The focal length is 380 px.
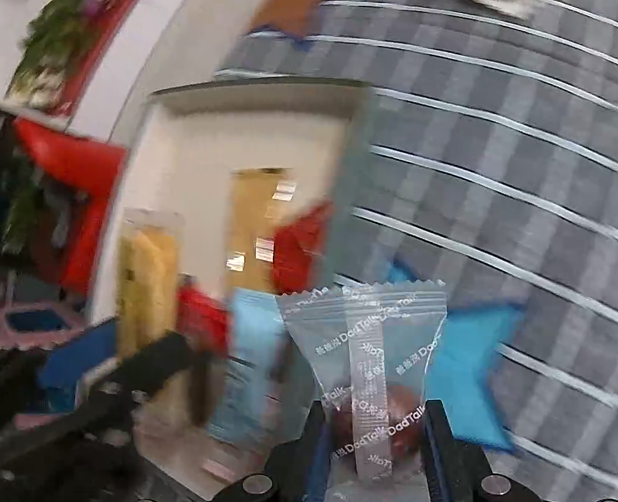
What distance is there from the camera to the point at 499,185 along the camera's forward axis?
0.211 meters

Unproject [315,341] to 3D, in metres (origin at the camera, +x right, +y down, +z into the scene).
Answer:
(0.002, 0.029, 0.122)

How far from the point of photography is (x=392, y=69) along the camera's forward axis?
263 mm

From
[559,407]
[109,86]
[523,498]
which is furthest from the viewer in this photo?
[109,86]

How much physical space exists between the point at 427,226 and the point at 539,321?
88 millimetres

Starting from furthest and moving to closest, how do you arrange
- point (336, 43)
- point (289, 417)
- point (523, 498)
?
point (336, 43)
point (289, 417)
point (523, 498)

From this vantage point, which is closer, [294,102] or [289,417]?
[289,417]

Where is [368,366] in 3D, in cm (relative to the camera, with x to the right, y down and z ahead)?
(1.7, 3.4, 11.0)

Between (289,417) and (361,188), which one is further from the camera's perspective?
(361,188)

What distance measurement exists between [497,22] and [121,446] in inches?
13.19

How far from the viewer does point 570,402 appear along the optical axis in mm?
166

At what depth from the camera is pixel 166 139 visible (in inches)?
13.42

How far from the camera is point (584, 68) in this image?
0.640 feet

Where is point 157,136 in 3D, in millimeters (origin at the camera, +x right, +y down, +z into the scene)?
(-143, -109, 330)

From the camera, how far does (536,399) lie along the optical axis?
0.176 meters

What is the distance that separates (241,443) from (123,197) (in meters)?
0.226

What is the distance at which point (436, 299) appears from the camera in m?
0.114

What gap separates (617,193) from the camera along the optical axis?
0.174 metres

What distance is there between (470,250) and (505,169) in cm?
5.7

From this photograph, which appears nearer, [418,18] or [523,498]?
[523,498]

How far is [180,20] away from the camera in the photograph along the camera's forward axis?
1370 millimetres

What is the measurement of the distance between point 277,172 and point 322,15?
0.162 m

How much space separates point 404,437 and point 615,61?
0.916 ft
